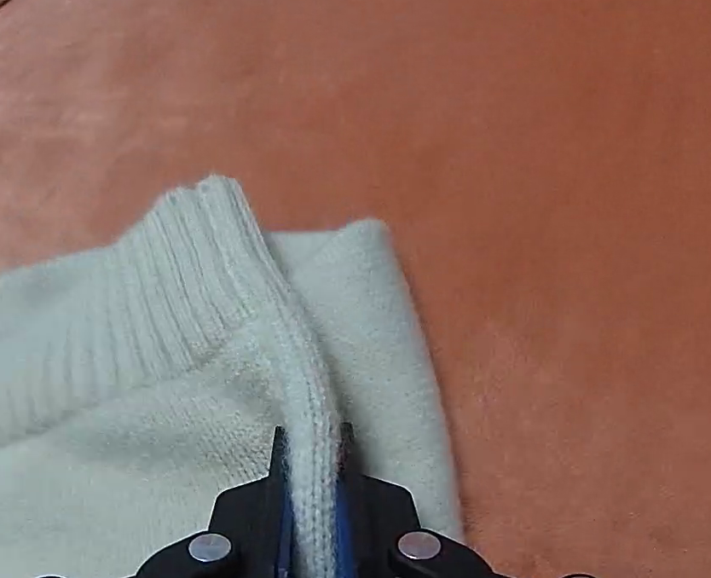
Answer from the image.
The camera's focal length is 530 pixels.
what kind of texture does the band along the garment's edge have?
it has a ribbed knit texture with raised parallel lines.
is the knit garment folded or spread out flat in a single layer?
it's folded over, with one part lying on top of another.
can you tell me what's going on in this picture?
a black gripper is pinching the edge of a pale knit garment that's lying on a soft-looking orange-brown surface.
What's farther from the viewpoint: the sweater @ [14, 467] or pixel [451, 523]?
the sweater @ [14, 467]
